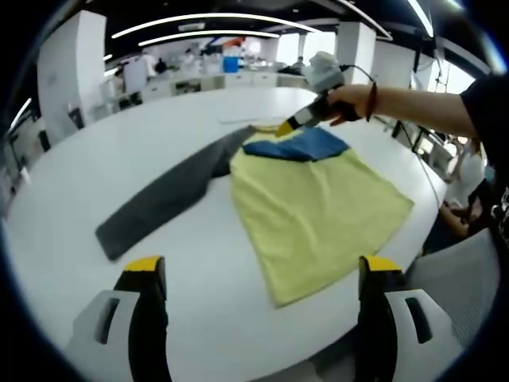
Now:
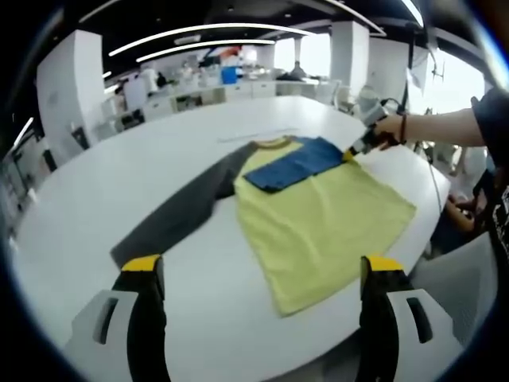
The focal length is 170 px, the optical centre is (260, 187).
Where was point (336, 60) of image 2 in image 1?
[340, 59]
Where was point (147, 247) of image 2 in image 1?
[136, 224]
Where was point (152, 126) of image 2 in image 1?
[150, 106]
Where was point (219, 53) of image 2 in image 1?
[222, 43]
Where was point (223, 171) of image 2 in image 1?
[219, 151]
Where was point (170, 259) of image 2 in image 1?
[157, 238]
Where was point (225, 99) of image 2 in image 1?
[224, 86]
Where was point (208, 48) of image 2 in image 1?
[212, 36]
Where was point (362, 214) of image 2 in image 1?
[361, 204]
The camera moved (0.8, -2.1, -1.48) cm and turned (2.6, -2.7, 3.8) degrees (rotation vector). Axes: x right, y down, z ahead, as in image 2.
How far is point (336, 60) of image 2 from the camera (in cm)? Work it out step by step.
Same point in image 1: (340, 59)
Lens distortion: too large to triangulate
Estimated depth ≈ 325.7 cm
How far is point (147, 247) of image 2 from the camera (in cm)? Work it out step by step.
Same point in image 1: (136, 224)
Lens distortion: too large to triangulate
Estimated depth ≈ 22.9 cm
